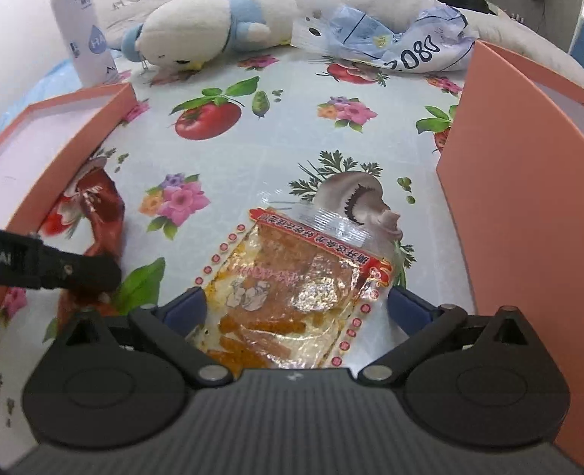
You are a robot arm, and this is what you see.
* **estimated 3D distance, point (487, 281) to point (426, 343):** 10.5 cm
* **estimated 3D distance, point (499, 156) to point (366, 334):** 12.7 cm
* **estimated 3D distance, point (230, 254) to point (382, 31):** 40.9 cm
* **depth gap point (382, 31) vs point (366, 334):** 18.9 cm
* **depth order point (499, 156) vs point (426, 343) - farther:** Point (499, 156)
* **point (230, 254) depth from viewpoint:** 17.0 cm
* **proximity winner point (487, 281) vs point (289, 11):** Point (487, 281)
